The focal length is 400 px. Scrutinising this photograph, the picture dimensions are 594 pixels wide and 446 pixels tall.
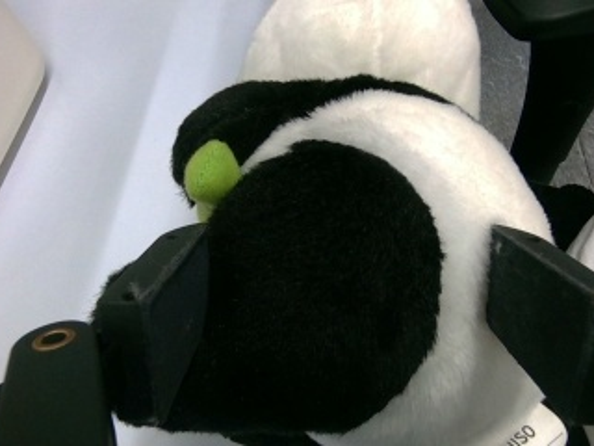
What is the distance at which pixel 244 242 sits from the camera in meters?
0.103

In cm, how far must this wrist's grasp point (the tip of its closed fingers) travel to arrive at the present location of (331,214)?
1.4

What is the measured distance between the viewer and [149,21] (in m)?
0.331

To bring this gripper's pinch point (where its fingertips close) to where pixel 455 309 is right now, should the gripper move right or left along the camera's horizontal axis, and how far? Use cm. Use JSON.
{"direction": "right", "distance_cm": 2.5}

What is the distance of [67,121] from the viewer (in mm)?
293

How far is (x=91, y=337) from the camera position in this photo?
6.4 centimetres

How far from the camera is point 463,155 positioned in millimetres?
105

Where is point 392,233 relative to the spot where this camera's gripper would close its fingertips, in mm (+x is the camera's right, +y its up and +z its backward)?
(12, 5, 9)

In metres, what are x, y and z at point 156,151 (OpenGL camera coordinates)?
(-0.095, 0.049, -0.276)

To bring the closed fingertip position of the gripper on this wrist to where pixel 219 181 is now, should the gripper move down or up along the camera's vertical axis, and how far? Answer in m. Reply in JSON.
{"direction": "up", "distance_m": 0.021}

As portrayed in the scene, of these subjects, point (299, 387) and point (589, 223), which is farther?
point (589, 223)

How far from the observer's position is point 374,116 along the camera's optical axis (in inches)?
5.13

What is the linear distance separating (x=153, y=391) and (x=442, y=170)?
0.081m

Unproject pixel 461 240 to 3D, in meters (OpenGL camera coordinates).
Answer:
(0.040, -0.004, -0.097)

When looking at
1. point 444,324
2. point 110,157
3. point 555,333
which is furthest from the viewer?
point 110,157

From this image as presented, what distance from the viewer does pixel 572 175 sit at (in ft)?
3.225

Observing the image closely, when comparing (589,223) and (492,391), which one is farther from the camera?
(589,223)

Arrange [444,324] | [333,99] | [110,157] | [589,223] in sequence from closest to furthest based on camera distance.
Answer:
[444,324]
[333,99]
[110,157]
[589,223]

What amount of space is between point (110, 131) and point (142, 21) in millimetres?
109

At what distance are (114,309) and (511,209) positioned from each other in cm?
9.6

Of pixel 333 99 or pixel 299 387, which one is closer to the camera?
pixel 299 387

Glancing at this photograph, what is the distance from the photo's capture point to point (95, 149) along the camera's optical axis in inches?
11.06

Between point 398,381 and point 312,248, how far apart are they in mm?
44

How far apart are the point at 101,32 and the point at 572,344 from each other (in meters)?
0.376

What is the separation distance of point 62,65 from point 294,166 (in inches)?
11.05

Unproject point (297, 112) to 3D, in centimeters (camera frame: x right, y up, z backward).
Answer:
(0.0, 3.9, -14.1)

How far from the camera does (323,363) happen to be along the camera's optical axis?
0.365 ft
